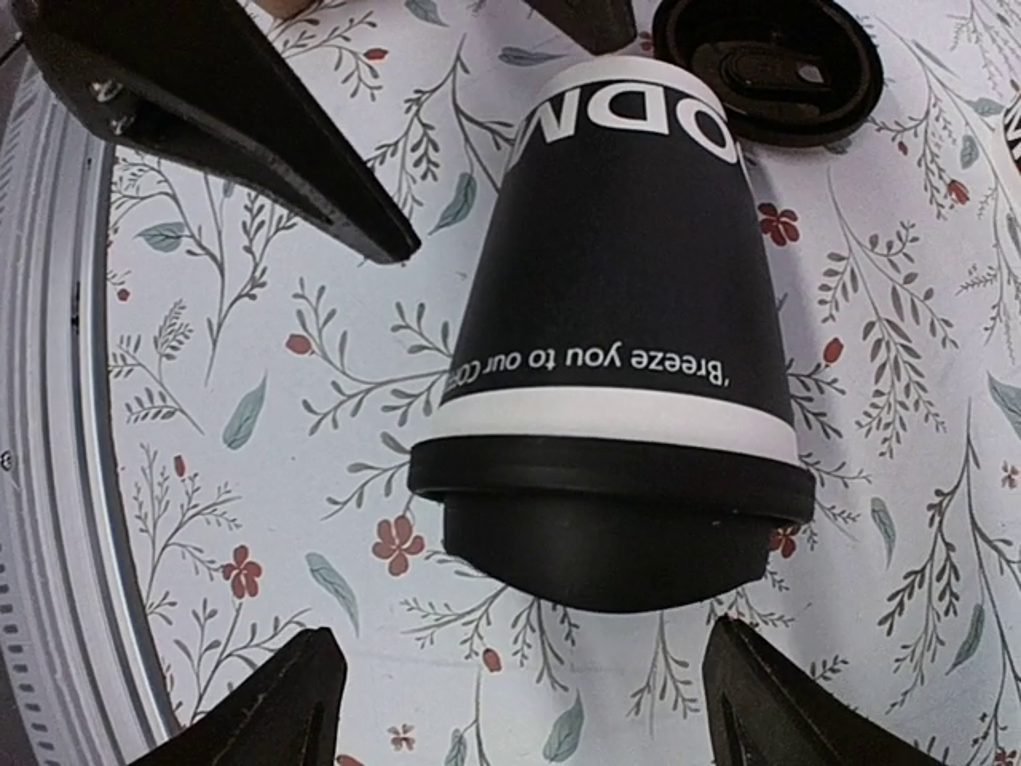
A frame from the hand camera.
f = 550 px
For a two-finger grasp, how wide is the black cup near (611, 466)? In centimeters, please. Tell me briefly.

About 6.7 cm across.

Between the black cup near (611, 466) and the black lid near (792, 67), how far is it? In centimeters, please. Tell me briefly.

Looks like 19.3 cm.

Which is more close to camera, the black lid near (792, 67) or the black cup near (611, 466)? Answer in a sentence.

The nearer one is the black cup.

